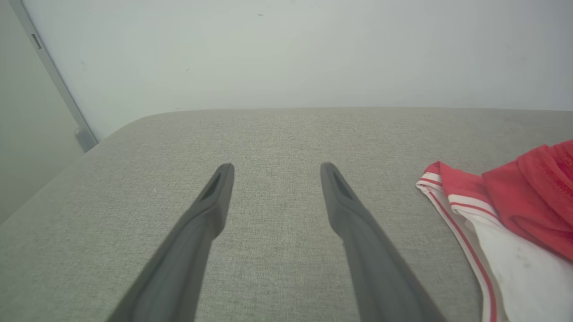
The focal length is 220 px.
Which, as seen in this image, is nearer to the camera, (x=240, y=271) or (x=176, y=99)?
(x=240, y=271)

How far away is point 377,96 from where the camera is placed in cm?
60.1

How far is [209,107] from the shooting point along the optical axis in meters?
0.656

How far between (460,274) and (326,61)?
1.693 feet

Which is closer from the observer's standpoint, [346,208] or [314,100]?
[346,208]

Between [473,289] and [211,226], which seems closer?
[211,226]

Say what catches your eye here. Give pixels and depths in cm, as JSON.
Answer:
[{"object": "garment", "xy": [519, 210], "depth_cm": 16.6}]

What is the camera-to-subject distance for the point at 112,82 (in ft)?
2.068

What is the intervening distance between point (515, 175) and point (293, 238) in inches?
7.76

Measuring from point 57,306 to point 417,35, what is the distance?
736mm

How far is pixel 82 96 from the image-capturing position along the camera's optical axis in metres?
0.663

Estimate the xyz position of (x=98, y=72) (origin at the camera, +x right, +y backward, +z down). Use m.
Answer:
(-0.548, -0.613, -0.235)

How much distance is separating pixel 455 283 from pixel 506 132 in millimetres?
305

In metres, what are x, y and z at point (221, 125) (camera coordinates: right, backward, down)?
(-0.116, -0.393, -0.049)

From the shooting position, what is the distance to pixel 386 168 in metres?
0.266

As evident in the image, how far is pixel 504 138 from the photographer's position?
31.5cm

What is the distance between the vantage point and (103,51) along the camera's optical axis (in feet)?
1.892

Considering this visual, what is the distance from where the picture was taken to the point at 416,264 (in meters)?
0.177
